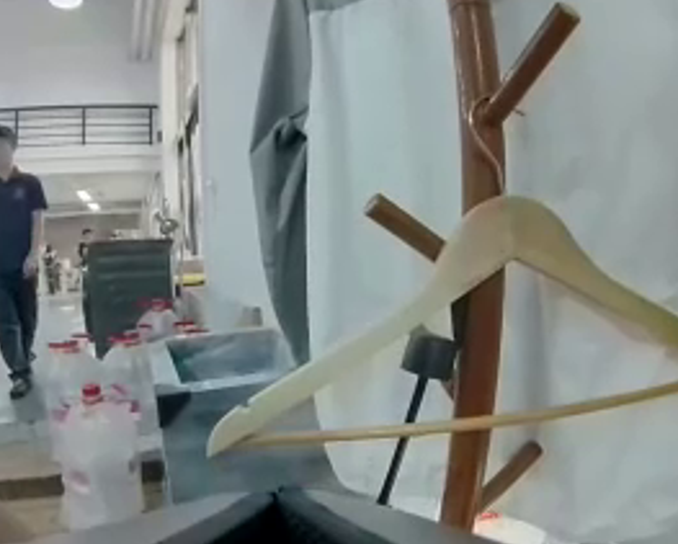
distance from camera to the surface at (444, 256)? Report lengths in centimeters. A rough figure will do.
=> 26 centimetres.
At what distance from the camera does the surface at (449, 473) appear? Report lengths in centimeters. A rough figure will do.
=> 30 centimetres.
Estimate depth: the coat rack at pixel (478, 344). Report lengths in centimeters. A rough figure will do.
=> 27 centimetres.
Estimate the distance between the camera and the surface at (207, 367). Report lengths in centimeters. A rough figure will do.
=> 106 centimetres.
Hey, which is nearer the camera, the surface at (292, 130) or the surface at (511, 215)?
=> The surface at (511, 215).
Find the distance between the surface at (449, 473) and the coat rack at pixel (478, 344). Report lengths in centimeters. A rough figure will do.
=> 12 centimetres.
